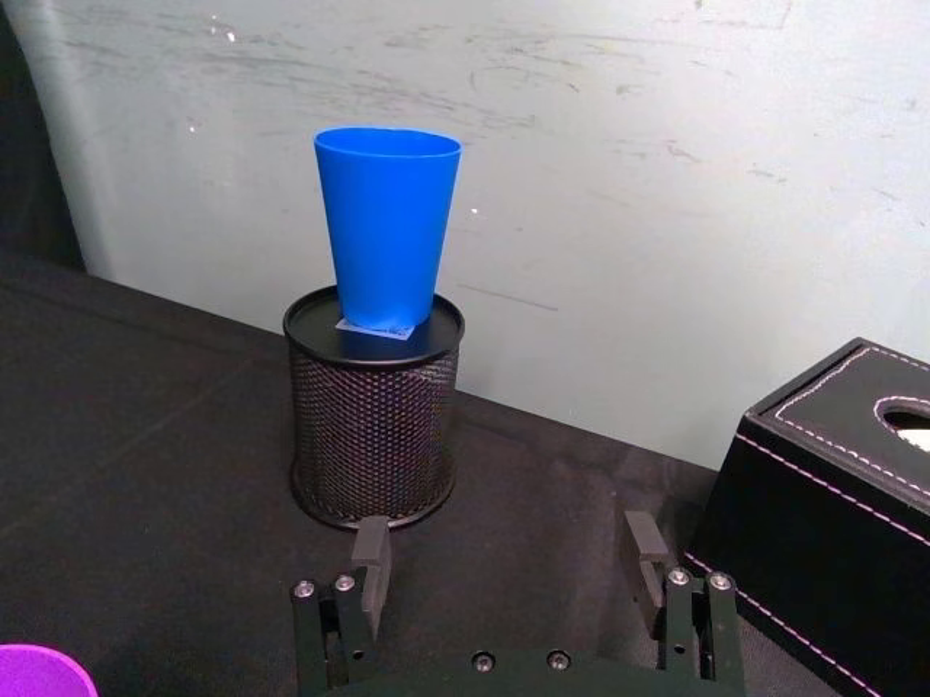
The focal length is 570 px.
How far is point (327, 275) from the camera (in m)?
0.744
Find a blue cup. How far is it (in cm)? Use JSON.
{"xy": [387, 234], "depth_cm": 23.6}
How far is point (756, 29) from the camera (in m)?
0.444
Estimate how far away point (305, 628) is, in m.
0.130
